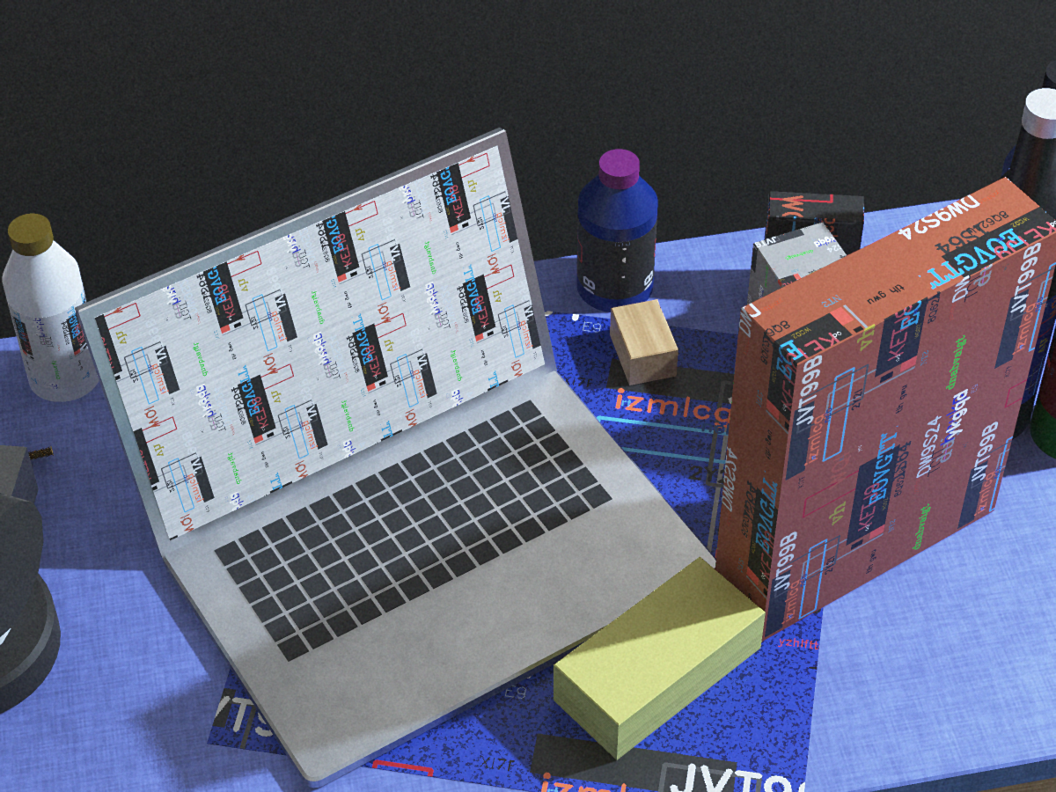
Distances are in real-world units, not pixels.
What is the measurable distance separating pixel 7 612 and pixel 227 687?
158 mm

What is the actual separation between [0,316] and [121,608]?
645mm

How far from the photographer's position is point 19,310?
5.256ft

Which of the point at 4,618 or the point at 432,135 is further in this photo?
the point at 432,135

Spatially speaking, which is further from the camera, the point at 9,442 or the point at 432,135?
the point at 432,135

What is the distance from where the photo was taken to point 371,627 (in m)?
1.52

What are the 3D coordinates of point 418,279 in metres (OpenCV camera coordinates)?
(-0.078, -0.083, 1.582)

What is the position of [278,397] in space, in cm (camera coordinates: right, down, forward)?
(-17.5, 0.1, 156.0)

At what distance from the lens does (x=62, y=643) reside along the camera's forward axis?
1528mm

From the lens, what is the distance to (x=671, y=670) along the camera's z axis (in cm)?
145.9

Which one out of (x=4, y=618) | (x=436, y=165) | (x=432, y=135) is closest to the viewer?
(x=4, y=618)

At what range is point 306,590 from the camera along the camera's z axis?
1541 millimetres

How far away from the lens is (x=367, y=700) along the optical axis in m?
1.48

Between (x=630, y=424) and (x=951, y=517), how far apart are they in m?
0.25

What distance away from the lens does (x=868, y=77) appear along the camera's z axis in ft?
6.90

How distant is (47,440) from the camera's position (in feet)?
5.41

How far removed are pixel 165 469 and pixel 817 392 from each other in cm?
47.1
